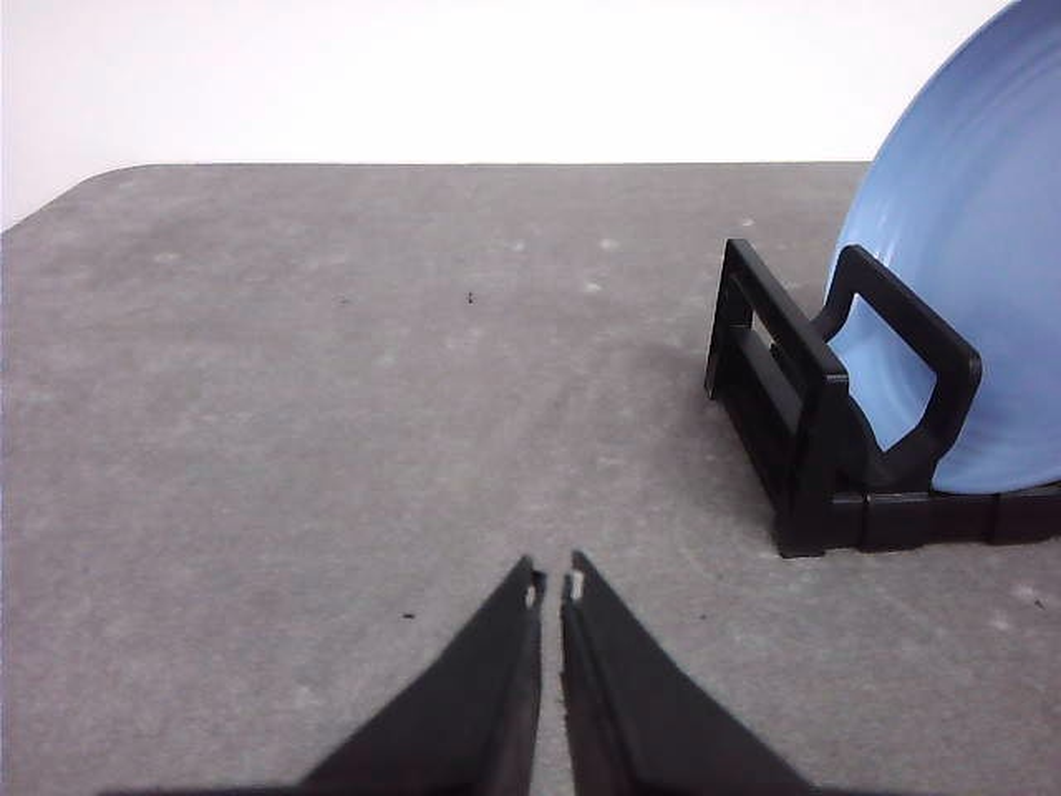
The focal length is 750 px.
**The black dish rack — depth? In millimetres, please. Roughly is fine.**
265 mm

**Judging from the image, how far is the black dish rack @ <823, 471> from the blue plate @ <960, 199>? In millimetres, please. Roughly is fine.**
157 mm

